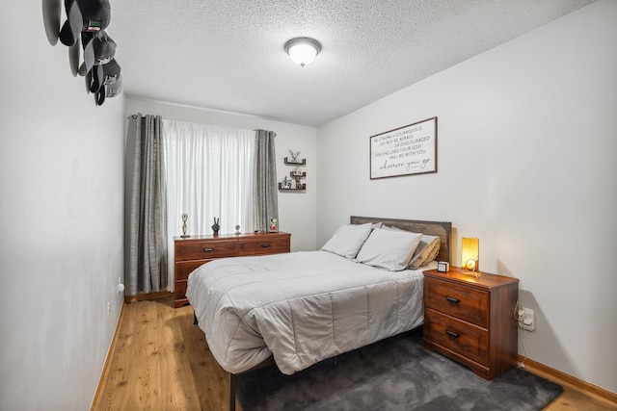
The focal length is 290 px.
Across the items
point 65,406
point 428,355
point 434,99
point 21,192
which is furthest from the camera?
point 434,99

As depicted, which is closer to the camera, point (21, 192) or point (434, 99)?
point (21, 192)

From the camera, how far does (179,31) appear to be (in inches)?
88.7

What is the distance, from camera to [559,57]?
2.12 meters

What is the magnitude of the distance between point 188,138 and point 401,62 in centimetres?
281

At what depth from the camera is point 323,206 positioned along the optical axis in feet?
15.9

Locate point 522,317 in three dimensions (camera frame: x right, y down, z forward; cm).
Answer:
(165, 86, 227)

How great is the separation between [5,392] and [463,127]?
3.22 m

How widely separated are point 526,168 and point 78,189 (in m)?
2.94

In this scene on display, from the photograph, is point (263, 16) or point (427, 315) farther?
point (427, 315)

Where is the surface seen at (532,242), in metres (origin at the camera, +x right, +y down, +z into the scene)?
(1.71, 0.28, 2.24)

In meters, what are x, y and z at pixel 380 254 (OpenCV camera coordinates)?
(0.69, 0.47, 2.81)

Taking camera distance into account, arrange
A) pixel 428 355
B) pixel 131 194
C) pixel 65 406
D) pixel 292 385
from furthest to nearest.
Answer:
pixel 131 194 → pixel 428 355 → pixel 292 385 → pixel 65 406

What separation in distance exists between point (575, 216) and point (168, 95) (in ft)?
13.7

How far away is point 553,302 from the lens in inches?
83.4

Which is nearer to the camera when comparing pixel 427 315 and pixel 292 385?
pixel 292 385

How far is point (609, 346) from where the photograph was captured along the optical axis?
1872 mm

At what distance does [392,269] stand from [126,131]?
3538 millimetres

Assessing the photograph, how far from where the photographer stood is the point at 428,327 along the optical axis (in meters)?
2.47

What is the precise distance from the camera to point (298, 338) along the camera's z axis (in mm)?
1888

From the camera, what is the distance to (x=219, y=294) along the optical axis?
79.0 inches

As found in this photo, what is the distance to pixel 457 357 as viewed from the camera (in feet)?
7.32

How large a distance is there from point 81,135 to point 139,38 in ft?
4.43
